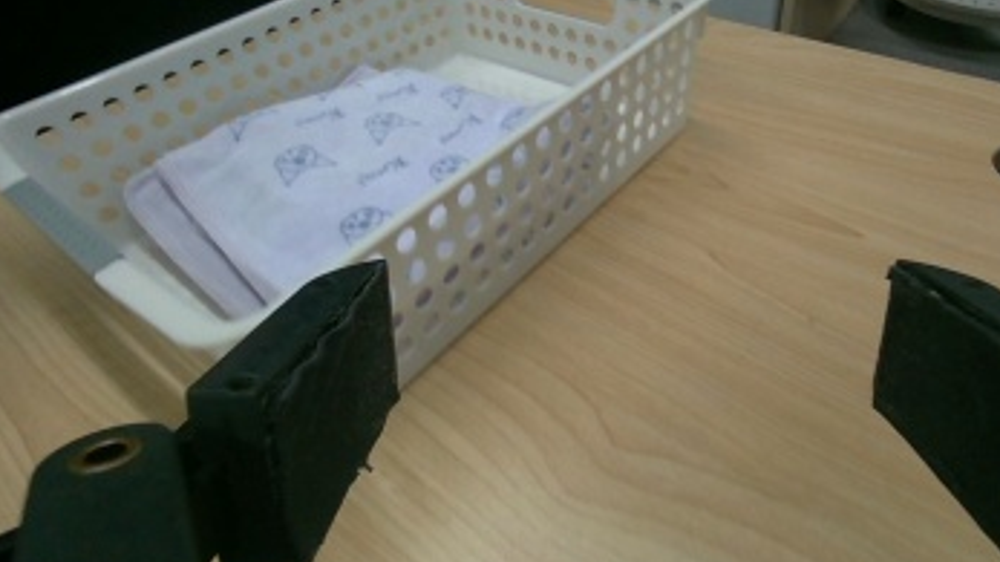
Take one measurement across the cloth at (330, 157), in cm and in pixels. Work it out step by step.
True size ≈ 17.6 cm
Opposite edges: (174, 257), (448, 83)
Size in pixels = sqrt((448 - 174)^2 + (257 - 83)^2) = 325 px
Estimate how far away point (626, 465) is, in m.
0.225
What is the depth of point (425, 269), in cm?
23.0
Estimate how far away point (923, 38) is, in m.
1.629
